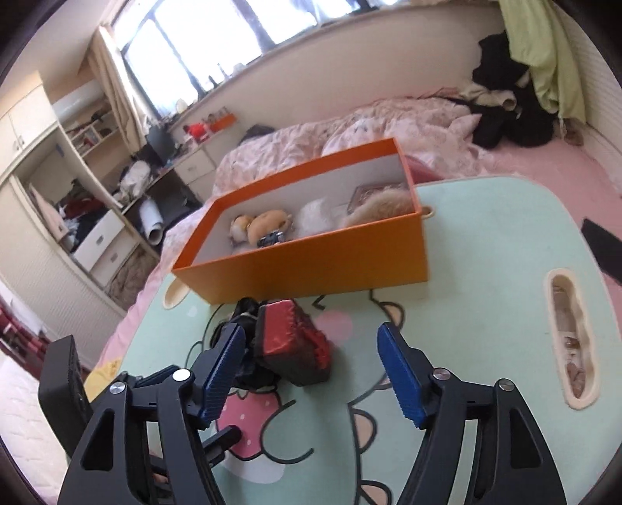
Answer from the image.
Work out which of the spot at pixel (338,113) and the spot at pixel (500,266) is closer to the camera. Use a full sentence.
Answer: Weighing the spot at pixel (338,113) against the spot at pixel (500,266) for camera distance, the nearer is the spot at pixel (500,266).
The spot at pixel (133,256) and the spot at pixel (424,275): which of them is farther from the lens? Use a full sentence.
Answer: Depth comparison of the spot at pixel (133,256) and the spot at pixel (424,275): the farther is the spot at pixel (133,256).
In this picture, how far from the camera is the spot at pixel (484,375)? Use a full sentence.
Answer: In this image, the depth of the spot at pixel (484,375) is roughly 10.6cm.
